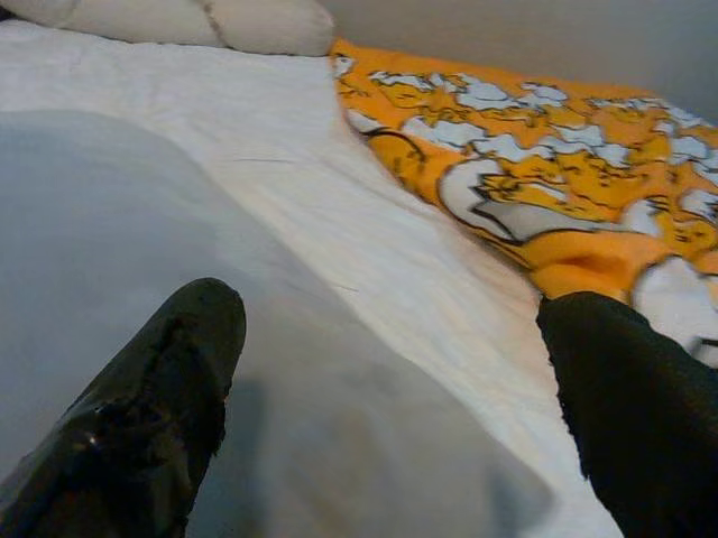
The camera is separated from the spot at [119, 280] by 15 cm.
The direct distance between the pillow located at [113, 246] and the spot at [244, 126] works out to 54 cm.
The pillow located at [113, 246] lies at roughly 17 cm from the camera.
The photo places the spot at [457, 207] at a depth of 50 cm.
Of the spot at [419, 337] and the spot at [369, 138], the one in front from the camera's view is the spot at [419, 337].
